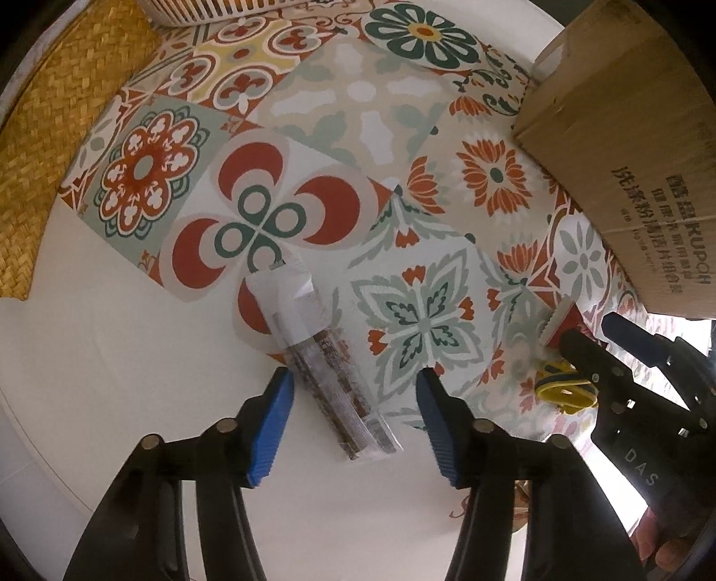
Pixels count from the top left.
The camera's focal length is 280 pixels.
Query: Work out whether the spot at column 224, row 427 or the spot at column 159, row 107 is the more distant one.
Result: spot at column 159, row 107
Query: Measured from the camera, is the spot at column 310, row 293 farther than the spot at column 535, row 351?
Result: no
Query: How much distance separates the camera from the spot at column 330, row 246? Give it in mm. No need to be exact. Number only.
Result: 126
